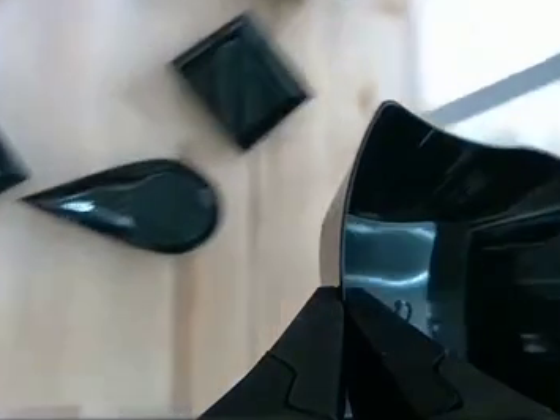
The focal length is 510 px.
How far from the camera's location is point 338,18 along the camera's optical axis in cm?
34.8

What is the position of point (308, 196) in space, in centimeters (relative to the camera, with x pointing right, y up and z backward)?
(1.8, 0.8, -31.9)

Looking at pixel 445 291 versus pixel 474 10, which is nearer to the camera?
pixel 445 291

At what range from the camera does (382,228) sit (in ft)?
0.444

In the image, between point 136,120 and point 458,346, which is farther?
point 136,120

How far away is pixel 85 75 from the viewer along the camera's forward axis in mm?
272

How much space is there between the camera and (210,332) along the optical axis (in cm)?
28.0

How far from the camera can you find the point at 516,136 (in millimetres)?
271

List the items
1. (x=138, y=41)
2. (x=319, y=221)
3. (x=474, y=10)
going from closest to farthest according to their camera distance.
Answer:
(x=138, y=41)
(x=319, y=221)
(x=474, y=10)

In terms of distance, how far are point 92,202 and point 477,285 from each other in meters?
0.181

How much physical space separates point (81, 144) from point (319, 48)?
0.533 feet

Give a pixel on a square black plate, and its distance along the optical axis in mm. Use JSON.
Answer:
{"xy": [480, 269], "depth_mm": 137}

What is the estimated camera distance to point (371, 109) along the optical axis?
1.145ft

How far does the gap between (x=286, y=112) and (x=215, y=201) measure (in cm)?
7.1

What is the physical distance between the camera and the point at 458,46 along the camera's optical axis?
1.295ft

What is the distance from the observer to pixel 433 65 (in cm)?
38.0

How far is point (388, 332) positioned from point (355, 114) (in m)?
0.277

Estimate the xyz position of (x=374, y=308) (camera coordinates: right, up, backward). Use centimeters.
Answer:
(1.7, -1.8, -9.2)
